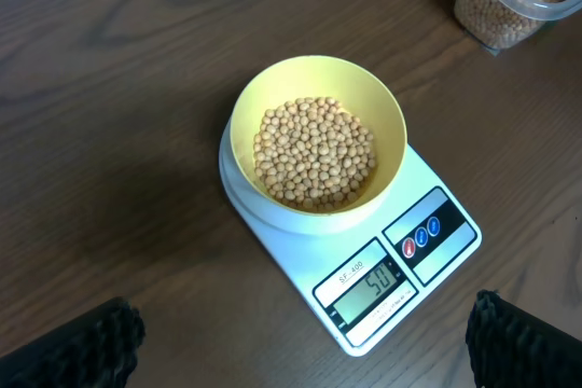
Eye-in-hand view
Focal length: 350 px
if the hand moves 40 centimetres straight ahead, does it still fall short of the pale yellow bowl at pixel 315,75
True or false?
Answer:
False.
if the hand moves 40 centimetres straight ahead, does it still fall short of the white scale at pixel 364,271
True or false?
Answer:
False.
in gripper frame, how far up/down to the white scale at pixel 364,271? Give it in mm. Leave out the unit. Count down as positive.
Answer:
100
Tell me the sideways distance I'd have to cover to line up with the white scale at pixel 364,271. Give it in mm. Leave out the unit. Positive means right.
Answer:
46
